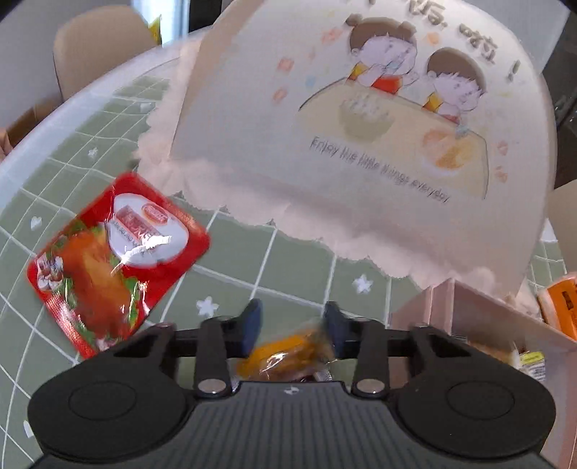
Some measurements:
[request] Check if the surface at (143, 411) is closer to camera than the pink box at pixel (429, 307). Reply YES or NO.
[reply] YES
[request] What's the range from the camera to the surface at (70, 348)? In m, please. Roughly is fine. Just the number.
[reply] 0.13
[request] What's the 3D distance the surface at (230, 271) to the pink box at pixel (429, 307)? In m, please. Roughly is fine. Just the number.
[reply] 0.13
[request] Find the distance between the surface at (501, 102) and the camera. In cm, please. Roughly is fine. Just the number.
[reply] 15
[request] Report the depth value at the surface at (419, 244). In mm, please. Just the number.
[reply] 207
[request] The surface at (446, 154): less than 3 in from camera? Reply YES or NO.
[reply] NO
